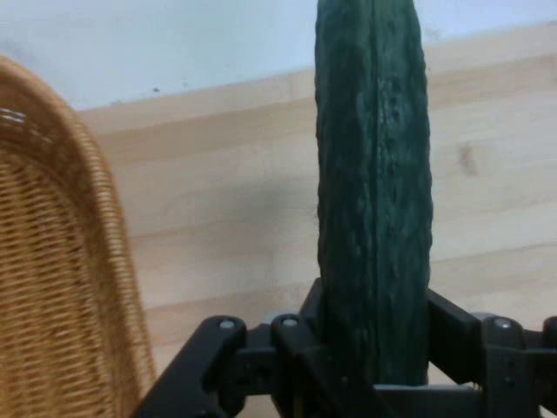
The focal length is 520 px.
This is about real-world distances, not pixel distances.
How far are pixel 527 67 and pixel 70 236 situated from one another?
1.027 ft

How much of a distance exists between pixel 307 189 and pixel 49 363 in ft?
0.63

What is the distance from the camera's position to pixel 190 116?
350 millimetres

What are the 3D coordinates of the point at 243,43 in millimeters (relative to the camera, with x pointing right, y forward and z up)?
(-24, 360, 112)

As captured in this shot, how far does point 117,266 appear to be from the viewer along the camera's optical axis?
0.26m

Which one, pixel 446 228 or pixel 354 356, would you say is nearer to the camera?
pixel 354 356

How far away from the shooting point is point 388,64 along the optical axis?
0.14 meters

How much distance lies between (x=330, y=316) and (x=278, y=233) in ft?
0.63

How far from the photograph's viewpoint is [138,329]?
258 mm

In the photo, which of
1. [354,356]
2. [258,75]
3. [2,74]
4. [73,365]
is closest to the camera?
[354,356]

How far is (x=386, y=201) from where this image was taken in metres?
0.14

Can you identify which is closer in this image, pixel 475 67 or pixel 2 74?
pixel 2 74

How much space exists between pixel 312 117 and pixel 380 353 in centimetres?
23.3

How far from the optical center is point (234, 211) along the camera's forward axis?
1.111 feet

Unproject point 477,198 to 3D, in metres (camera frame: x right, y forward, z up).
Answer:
(0.124, 0.332, 0.006)

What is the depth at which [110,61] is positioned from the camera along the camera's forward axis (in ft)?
1.19

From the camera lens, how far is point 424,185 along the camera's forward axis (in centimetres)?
14.1

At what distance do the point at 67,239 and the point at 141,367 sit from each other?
12.2 cm

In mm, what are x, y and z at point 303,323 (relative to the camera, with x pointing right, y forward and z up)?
(6, 130, -28)

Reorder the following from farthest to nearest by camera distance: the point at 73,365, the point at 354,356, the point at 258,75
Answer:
1. the point at 258,75
2. the point at 73,365
3. the point at 354,356

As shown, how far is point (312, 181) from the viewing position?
0.34 meters

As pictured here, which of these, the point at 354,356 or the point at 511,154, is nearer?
the point at 354,356

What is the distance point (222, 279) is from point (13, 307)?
130 mm
